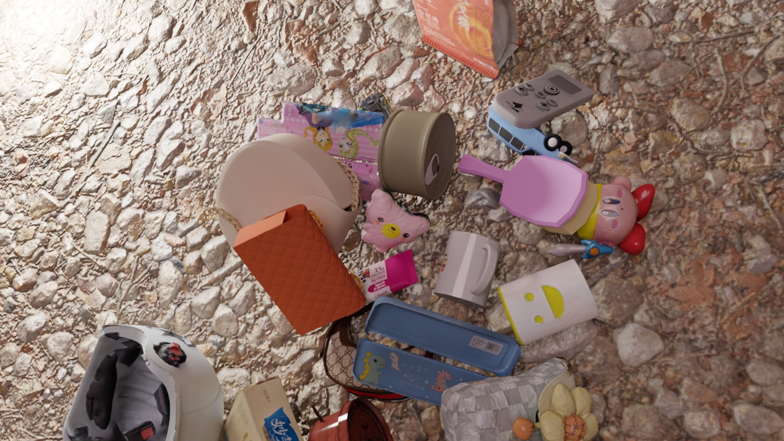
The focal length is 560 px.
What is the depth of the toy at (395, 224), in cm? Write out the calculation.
Endpoints: (371, 195), (428, 229)
True span: about 10.0 cm
Span in the image = sqrt((428 - 371)^2 + (229 - 195)^2) = 66 px
Distance = focal length * true span / span in the image = 560 * 10.0 / 66 = 84.8 cm
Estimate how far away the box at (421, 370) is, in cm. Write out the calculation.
Endpoints: (365, 325), (511, 373)
True span: about 20.0 cm
Span in the image = sqrt((511 - 365)^2 + (373 - 325)^2) = 154 px
Distance = focal length * true span / span in the image = 560 * 20.0 / 154 = 72.7 cm
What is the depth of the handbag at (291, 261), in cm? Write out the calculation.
Endpoints: (264, 218), (332, 321)
True span: about 17.1 cm
Span in the image = sqrt((332 - 264)^2 + (321 - 218)^2) = 123 px
Distance = focal length * true span / span in the image = 560 * 17.1 / 123 = 77.9 cm
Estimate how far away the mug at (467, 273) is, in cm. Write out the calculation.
Endpoints: (478, 234), (459, 302)
True span: about 9.7 cm
Span in the image = sqrt((478 - 459)^2 + (302 - 234)^2) = 71 px
Distance = focal length * true span / span in the image = 560 * 9.7 / 71 = 76.5 cm
